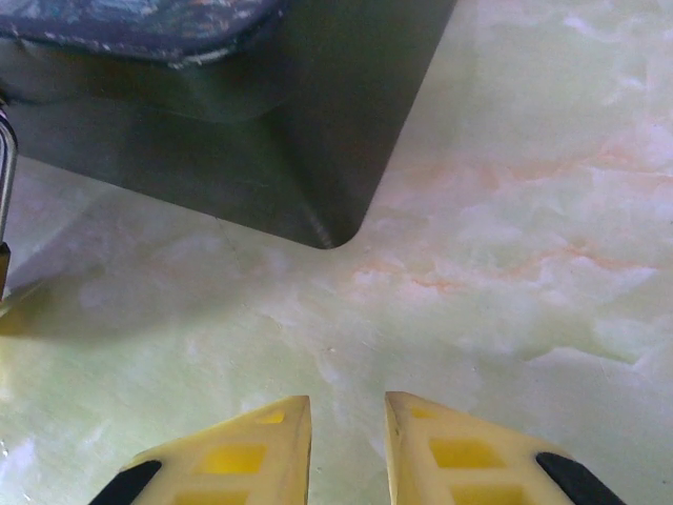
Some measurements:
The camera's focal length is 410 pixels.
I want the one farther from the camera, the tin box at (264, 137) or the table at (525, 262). the table
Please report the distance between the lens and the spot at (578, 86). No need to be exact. ~14 cm
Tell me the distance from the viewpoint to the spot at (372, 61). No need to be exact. ~11 cm
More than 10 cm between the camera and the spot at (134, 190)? yep
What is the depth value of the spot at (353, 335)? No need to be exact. ~13 cm
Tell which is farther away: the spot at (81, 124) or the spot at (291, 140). the spot at (81, 124)
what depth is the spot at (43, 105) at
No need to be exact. ~12 cm
